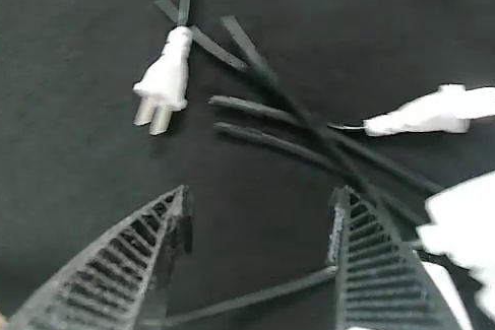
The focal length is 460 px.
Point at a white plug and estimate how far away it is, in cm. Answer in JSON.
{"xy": [161, 88], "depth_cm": 21.7}
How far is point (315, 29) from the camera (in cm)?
23.1
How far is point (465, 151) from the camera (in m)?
0.21
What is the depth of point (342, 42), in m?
0.23
